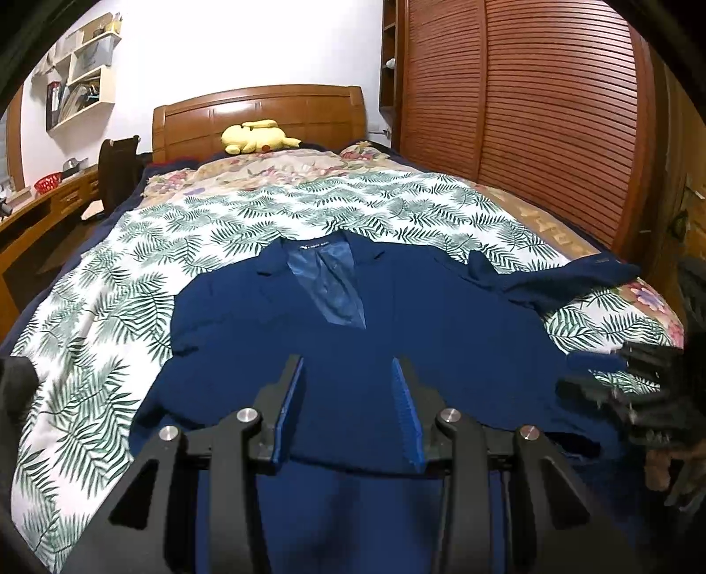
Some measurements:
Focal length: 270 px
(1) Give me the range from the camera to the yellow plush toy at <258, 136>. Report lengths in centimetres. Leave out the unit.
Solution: 129.8
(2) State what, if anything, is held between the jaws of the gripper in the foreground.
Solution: The foreground gripper's jaws are open and not gripping anything.
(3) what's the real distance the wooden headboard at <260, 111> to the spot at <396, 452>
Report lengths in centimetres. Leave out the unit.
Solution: 185.0
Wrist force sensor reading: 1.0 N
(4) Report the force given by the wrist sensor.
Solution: 1.0 N
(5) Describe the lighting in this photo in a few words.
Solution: Bright and fairly even
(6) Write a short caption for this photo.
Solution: Navy garment spread on a bed
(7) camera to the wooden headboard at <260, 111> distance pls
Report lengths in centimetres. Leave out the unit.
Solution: 136.7
